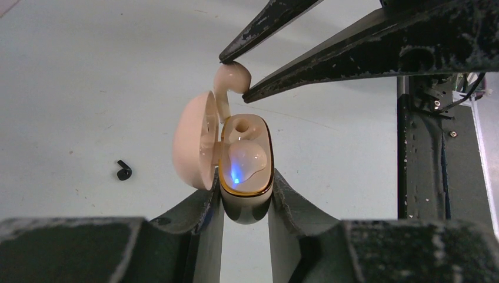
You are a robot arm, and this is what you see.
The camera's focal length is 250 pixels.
**distance from camera to the cream earbud at <246, 152> in centimeters? No need to be exact.**
10 cm

